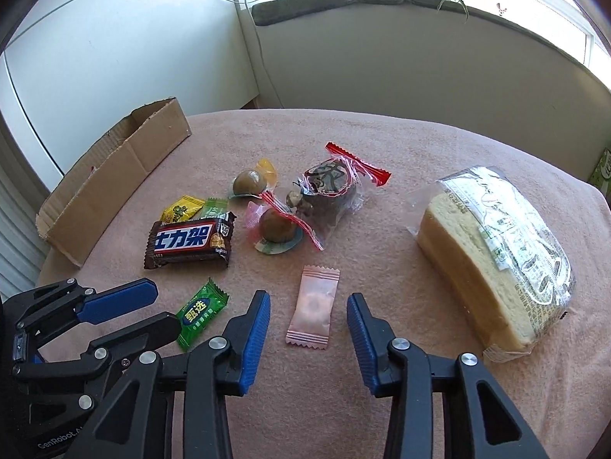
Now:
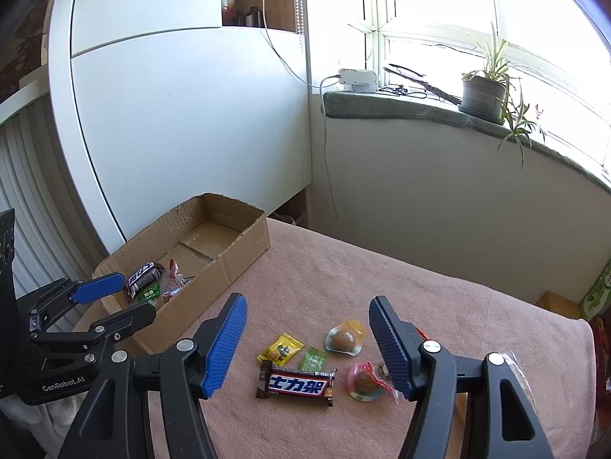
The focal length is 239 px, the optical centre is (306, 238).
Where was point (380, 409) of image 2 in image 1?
[301, 265]
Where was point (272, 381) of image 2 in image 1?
[157, 241]
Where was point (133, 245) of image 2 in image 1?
[70, 178]
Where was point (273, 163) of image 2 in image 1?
[208, 78]
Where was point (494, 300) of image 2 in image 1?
[462, 135]
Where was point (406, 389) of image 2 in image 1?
on the gripper
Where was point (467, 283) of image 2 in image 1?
[421, 121]
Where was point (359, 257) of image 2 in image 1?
[281, 114]
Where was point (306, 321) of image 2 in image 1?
[212, 178]
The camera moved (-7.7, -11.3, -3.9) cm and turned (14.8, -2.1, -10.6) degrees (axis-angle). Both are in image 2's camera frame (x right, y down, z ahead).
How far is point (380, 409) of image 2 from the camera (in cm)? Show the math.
Match in image 1: (301, 265)
Lens distortion: too large to triangulate
Estimated depth ~ 17.9 cm
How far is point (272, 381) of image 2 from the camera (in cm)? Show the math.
Match in image 1: (157, 241)
Lens distortion: too large to triangulate
Estimated depth ~ 19.6 cm
